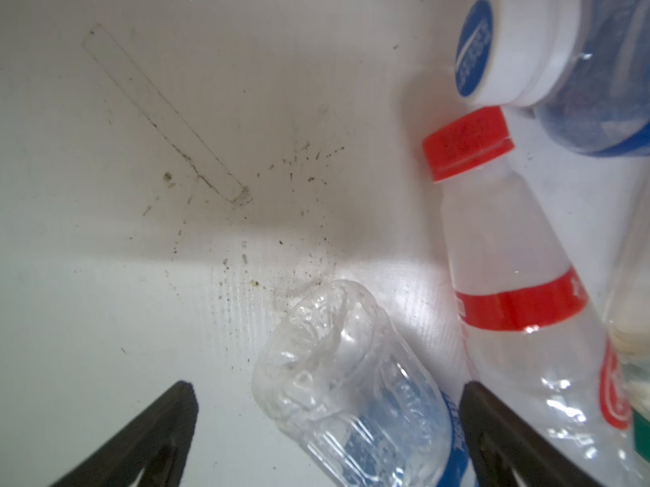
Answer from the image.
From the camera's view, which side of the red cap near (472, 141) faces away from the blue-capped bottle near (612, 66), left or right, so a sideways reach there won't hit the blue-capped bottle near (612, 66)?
left

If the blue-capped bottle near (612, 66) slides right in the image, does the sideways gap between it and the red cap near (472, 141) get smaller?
no

